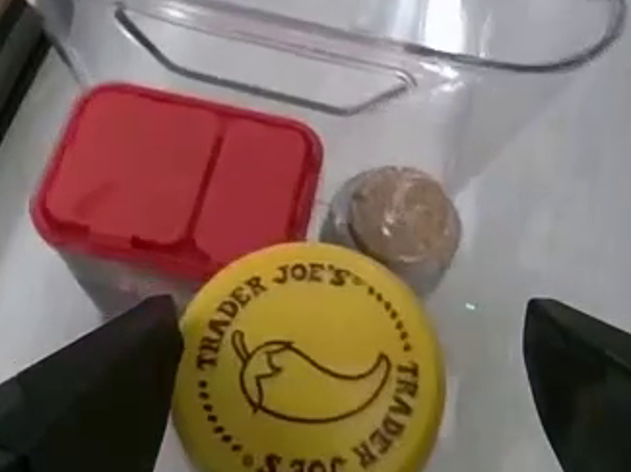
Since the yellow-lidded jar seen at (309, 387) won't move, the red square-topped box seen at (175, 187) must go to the right in the image to meet it.
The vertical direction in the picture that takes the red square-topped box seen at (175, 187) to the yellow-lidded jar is down.
